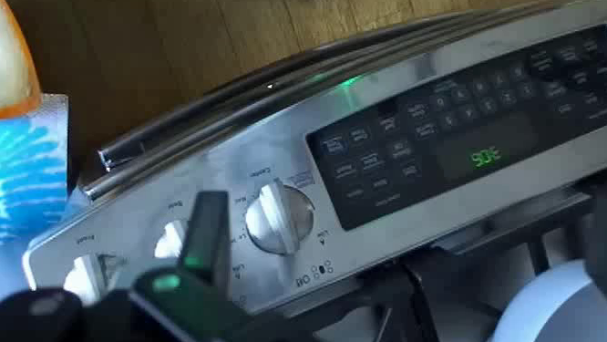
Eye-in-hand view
Which is closer to where the photo was taken from, the spot at (586,20) or the spot at (194,172)? Tell me briefly.
The spot at (194,172) is the nearer one.
depth check: the spot at (110,272) vs the spot at (241,61), which is farther
Tell me briefly.
The spot at (241,61) is more distant.
For this image, determine the depth of the spot at (544,246). [cm] Roughly is fine. Tell me briefly.
About 53 cm.
Find the distance between the spot at (537,48) and the camera. [cm] Roughly is fine. Tell me briefly.
The camera is 55 cm from the spot at (537,48).
Not the pixel distance, the real one: how far is the spot at (194,172) from the spot at (110,272) (cm)? Roughly is fine. Tell me briefly.
I'd say 9 cm.
What distance separates the spot at (297,15) from the camera (cm)? Roughly is fine. Tell me briefly.
Around 129 cm.
